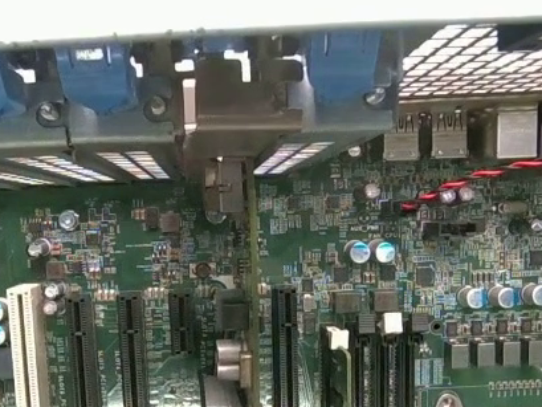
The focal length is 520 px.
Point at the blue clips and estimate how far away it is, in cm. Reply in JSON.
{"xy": [98, 76], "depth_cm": 8.4}
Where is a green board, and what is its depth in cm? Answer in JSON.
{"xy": [111, 249], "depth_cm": 21.0}
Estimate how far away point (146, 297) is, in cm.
21.2
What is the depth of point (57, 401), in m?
0.215
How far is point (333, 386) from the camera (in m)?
0.205
